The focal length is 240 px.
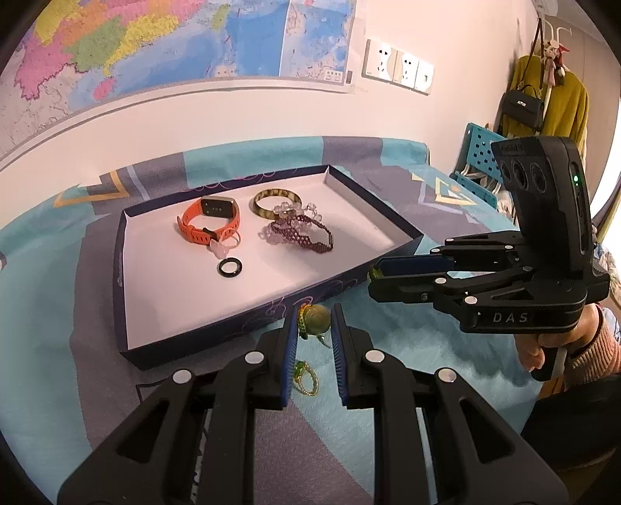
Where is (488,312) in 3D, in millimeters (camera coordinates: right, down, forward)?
(87, 30, 92)

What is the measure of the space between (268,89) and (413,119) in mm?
408

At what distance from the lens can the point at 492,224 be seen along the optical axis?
0.364 m

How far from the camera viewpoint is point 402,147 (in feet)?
1.768

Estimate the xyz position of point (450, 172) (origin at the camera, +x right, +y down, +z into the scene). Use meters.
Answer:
(0.555, -0.314, 0.807)

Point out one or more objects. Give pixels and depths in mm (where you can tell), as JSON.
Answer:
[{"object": "gold chain", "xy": [307, 379]}, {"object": "teal cloth", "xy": [408, 350], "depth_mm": 174}, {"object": "tray", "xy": [217, 330], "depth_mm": 144}, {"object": "olive bead", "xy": [316, 316], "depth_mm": 119}]

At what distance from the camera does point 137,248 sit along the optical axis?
0.684 ft

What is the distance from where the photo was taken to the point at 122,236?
0.191 meters

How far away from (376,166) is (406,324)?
354mm

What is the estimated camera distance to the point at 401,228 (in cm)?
26.7

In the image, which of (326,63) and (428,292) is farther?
(326,63)

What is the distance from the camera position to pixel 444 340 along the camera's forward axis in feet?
0.598

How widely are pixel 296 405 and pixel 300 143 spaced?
0.397 m

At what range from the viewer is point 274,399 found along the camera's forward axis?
0.065m

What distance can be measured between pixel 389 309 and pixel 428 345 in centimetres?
4.9

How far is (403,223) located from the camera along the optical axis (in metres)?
0.263

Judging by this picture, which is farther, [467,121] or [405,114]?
[467,121]

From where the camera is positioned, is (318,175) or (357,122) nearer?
(318,175)
